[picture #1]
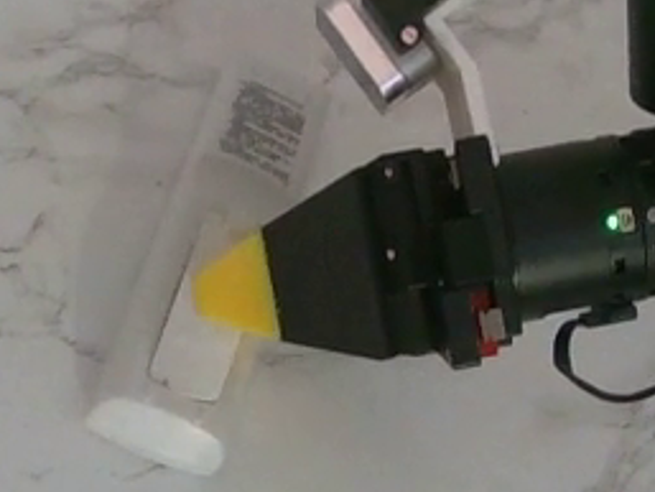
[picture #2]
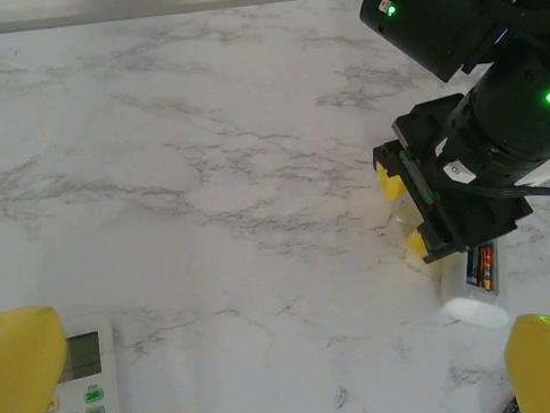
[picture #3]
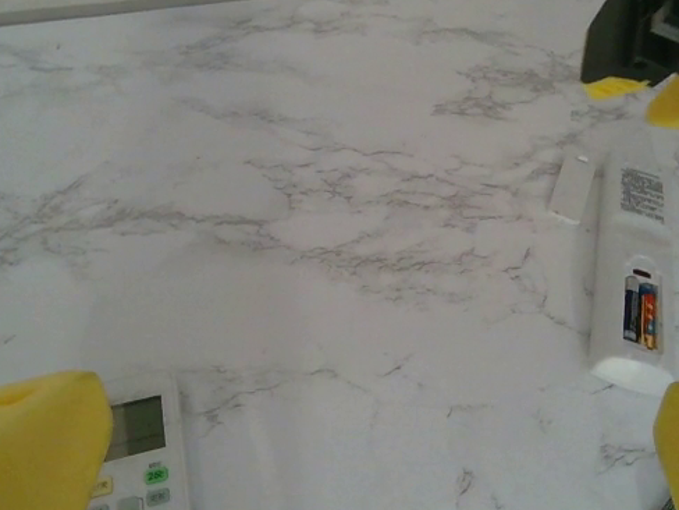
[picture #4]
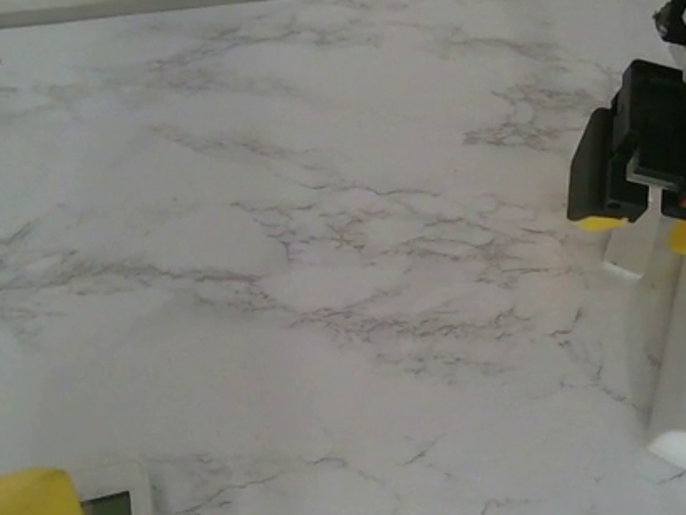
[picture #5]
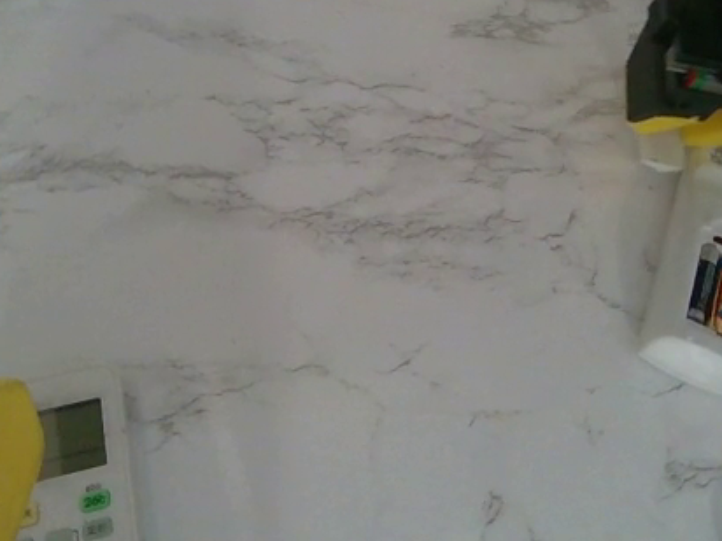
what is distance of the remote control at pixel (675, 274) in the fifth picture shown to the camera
Approximately 33.3 centimetres.
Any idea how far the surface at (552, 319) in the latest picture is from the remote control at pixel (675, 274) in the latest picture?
Close to 6.5 centimetres.
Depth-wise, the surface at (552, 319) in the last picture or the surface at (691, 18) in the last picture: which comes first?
Going with the surface at (691, 18) in the last picture.
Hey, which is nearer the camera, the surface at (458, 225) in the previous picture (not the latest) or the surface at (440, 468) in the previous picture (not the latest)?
The surface at (440, 468) in the previous picture (not the latest).
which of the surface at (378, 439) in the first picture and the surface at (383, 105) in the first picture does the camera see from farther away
The surface at (378, 439) in the first picture is more distant.
